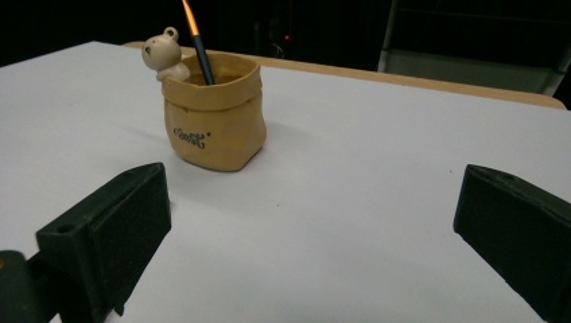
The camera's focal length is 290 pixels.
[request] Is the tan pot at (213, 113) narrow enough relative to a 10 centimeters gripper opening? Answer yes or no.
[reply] Yes.
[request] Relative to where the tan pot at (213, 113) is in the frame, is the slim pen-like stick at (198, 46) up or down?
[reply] Up.
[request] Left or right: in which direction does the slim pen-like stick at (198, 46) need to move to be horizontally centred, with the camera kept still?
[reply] Right.
